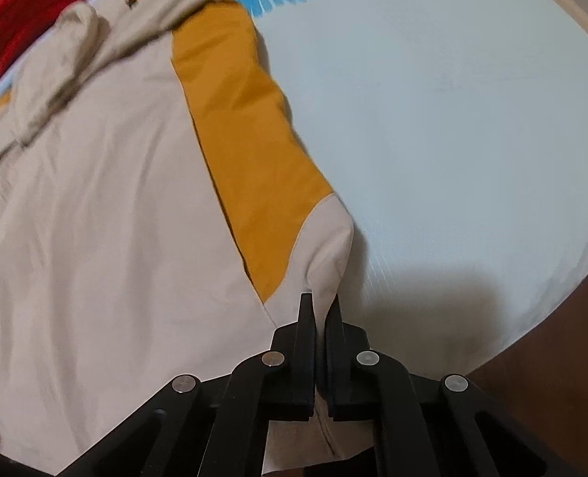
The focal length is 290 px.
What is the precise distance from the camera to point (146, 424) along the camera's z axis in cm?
5.3

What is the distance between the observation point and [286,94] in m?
0.212

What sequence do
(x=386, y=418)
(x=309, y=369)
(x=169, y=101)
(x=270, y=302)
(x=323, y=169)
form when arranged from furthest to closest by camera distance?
(x=169, y=101) → (x=323, y=169) → (x=270, y=302) → (x=309, y=369) → (x=386, y=418)

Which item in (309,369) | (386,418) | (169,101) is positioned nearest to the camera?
(386,418)

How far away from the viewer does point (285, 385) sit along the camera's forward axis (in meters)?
0.072

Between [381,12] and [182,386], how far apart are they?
359 mm

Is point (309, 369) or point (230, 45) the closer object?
point (309, 369)

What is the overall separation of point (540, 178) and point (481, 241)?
90 millimetres

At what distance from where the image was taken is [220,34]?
23.3cm

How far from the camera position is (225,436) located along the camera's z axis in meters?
0.051

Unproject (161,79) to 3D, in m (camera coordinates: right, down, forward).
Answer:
(-0.135, -0.155, 0.235)

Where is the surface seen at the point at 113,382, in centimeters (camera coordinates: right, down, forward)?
(-13.3, 10.5, 16.1)

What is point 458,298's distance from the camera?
153 mm

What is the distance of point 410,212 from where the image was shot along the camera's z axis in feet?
0.565

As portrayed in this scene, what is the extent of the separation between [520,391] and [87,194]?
0.363m

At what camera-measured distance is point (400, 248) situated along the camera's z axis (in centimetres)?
16.7

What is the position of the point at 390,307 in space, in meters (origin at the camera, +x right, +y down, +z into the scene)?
(0.055, 0.040, 0.157)

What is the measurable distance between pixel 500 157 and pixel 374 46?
153 millimetres

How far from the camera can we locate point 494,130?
182mm

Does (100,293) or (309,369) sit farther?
(100,293)

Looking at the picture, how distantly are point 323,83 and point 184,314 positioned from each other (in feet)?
0.659

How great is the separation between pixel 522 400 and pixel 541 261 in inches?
3.92

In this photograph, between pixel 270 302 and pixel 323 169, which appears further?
pixel 323 169
